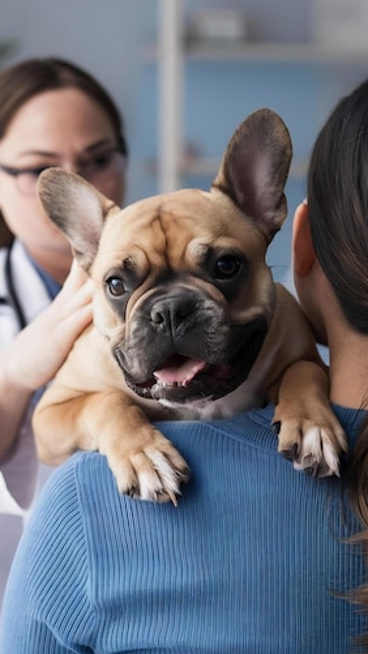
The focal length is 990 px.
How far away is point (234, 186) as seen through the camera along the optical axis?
939mm

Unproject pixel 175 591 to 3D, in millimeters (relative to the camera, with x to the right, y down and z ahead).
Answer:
(-6, 183, 689)

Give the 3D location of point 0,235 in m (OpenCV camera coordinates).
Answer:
(-0.31, -0.16, 1.70)

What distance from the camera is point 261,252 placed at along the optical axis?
919mm

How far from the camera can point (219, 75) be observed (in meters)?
4.73

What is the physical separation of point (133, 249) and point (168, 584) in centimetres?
33

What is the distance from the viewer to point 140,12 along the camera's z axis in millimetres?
4777

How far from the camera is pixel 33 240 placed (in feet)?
4.82

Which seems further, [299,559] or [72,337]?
[72,337]

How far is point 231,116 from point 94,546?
4.30 metres

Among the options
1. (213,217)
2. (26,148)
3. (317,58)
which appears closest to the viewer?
(213,217)

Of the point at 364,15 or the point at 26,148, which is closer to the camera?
the point at 26,148

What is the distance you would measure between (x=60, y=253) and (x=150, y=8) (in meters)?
3.61

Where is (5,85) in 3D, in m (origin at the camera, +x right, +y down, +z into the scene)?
(-0.28, -0.37, 1.54)

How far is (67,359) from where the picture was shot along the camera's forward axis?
106 centimetres

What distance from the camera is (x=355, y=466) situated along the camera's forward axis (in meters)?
0.71

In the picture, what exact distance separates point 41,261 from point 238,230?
0.64 metres

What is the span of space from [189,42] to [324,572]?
12.9 ft

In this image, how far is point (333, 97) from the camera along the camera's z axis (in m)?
4.71

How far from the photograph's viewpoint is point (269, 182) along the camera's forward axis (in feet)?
2.99

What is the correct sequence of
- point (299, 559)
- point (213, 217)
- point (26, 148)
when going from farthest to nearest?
point (26, 148) > point (213, 217) > point (299, 559)

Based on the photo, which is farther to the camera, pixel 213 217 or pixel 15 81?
pixel 15 81
